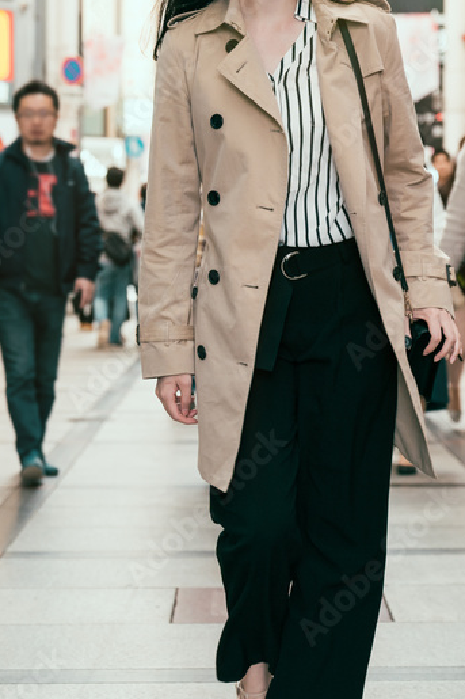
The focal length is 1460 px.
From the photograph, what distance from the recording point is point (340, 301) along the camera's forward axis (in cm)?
266

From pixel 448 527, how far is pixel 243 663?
123 inches

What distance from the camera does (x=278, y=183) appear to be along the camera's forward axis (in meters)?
2.62

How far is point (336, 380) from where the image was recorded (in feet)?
8.80

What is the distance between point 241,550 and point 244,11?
1.03 metres

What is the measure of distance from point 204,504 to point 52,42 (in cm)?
1969

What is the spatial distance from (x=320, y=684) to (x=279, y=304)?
2.34 feet

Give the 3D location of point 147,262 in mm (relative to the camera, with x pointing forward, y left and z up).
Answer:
(2782, 162, 165)

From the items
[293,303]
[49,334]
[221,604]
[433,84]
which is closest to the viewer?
[293,303]

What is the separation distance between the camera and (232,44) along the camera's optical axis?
8.91 ft

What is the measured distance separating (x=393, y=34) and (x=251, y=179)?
0.45 meters

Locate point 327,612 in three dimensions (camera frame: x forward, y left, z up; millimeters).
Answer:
(2733, -178, -492)

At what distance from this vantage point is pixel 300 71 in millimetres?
2717

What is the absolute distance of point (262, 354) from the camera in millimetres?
2650

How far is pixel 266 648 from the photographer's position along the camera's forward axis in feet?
9.09

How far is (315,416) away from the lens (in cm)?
271

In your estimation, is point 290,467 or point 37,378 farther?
point 37,378

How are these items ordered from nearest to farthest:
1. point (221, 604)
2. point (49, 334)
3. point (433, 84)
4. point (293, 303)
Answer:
point (293, 303), point (221, 604), point (49, 334), point (433, 84)

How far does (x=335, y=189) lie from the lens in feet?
8.82

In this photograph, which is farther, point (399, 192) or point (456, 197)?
point (456, 197)

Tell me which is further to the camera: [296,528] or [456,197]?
[456,197]

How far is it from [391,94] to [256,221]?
414 millimetres

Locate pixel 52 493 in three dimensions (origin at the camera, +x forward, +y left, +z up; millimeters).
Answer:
(6635, 815, -650)
